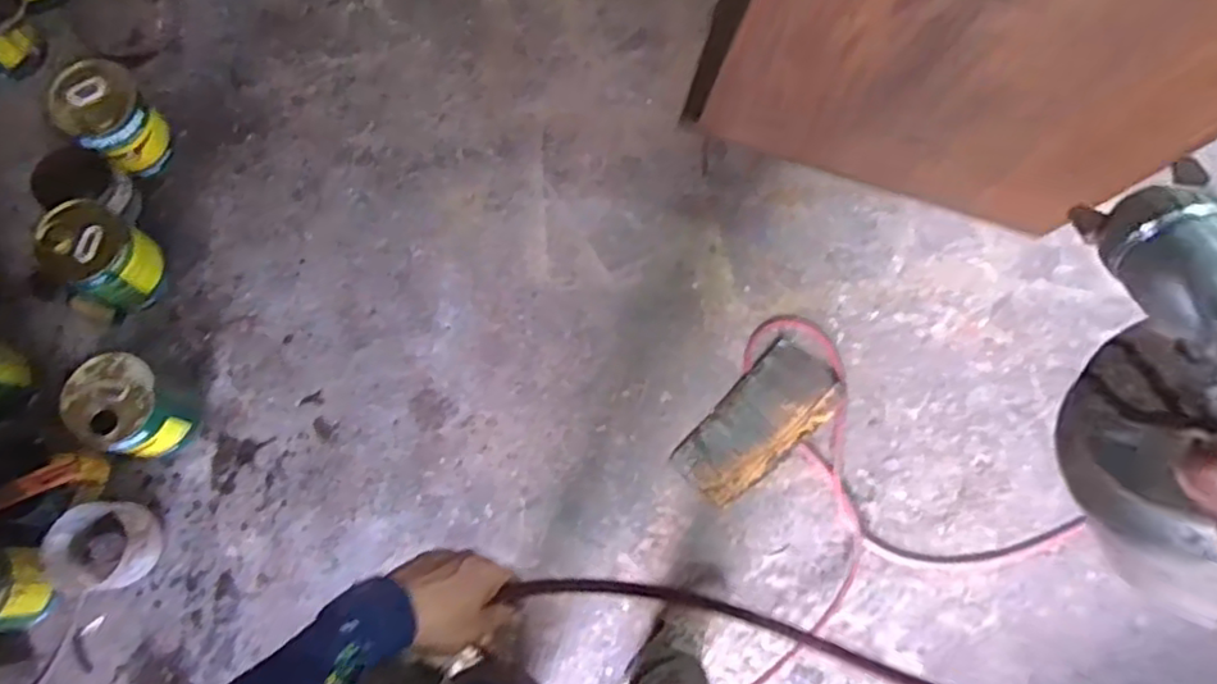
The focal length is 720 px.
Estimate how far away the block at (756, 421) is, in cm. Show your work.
Endpoints: (821, 358), (699, 493)
True span ~ 36.9 cm
Span in the image = sqrt((821 - 699)**2 + (493 - 358)**2) = 182 px
Distance = focal length * true span / span in the image = 720 * 36.9 / 182 = 146.0 cm
